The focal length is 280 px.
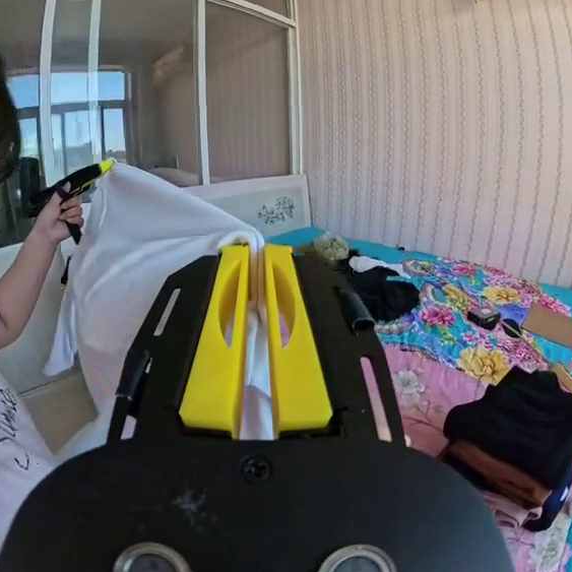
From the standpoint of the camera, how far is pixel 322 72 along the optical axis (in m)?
1.873

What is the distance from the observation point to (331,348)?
0.078 m

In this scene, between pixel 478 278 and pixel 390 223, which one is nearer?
pixel 478 278

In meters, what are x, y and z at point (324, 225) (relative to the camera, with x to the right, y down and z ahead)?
(0.332, -0.510, 2.367)

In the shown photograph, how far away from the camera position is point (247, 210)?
1921 mm

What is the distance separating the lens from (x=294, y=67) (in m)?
1.911

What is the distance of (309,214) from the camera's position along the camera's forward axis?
242.0 centimetres

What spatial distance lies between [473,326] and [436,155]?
3.842ft

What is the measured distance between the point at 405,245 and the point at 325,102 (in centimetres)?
128.9

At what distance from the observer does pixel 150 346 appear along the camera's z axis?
0.243 feet

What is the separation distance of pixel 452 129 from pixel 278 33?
5.122ft

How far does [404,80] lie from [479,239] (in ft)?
3.963

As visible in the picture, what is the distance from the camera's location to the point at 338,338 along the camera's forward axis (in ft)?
0.264

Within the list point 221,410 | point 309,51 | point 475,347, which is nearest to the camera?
point 221,410

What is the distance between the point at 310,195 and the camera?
2358mm

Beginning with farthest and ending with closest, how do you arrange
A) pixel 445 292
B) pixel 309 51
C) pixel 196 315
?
pixel 309 51 > pixel 445 292 > pixel 196 315

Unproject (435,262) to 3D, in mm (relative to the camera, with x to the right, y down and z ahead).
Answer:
(1004, -133, 1779)

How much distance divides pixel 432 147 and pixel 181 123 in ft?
5.467

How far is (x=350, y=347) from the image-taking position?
7.8 centimetres

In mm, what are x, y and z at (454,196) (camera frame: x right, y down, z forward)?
(1160, -567, 1698)

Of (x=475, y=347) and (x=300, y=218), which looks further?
(x=300, y=218)

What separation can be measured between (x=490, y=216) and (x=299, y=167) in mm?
1540

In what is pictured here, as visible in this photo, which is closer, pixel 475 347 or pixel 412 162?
pixel 475 347
